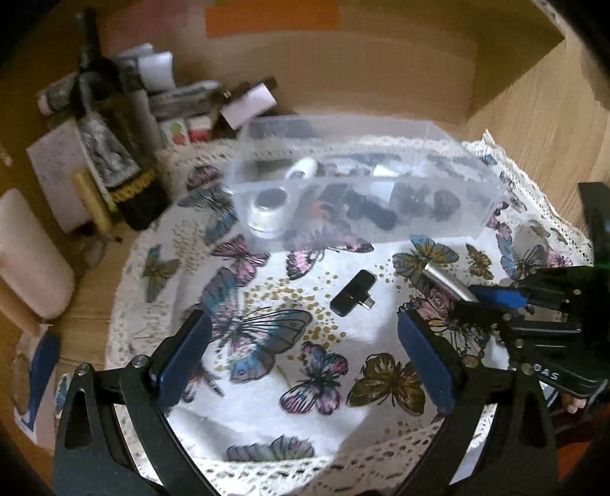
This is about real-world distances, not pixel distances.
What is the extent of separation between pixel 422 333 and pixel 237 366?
0.120 metres

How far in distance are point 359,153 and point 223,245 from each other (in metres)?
0.243

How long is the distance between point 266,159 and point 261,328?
22.4cm

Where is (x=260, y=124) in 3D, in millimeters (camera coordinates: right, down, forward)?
(-55, -148, 254)

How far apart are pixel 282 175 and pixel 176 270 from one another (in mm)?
174

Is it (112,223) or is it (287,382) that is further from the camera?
(112,223)

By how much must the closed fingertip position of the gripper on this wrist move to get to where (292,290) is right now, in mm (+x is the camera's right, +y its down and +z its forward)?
(-10, 0, 50)

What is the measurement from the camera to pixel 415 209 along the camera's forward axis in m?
0.180

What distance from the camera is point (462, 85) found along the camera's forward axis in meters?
0.318

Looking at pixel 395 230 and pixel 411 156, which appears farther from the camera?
pixel 411 156

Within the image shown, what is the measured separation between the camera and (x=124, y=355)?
0.135 meters

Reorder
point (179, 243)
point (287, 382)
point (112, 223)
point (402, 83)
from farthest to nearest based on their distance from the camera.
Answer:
point (402, 83) → point (112, 223) → point (179, 243) → point (287, 382)

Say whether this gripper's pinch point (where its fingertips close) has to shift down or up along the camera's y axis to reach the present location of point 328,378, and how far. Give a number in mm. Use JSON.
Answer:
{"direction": "down", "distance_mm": 52}

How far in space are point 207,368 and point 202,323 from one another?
0.068 m

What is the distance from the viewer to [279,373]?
0.453 ft

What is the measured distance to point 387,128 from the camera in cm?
28.2

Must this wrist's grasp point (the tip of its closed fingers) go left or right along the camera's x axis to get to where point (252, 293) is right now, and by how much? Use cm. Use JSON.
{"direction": "left", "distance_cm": 4.1}

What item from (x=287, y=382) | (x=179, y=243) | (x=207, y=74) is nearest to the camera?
(x=287, y=382)

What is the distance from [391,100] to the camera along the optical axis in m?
0.353

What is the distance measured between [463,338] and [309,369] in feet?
0.407

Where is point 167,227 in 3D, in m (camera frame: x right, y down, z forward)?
(-0.152, -0.021, 0.226)

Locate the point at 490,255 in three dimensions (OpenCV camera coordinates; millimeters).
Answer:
(206, 10, 201)

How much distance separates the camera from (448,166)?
0.246m

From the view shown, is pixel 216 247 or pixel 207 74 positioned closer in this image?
pixel 216 247

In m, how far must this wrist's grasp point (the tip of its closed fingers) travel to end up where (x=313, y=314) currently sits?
0.041

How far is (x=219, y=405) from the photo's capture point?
0.121m

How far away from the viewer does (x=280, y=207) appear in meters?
0.164
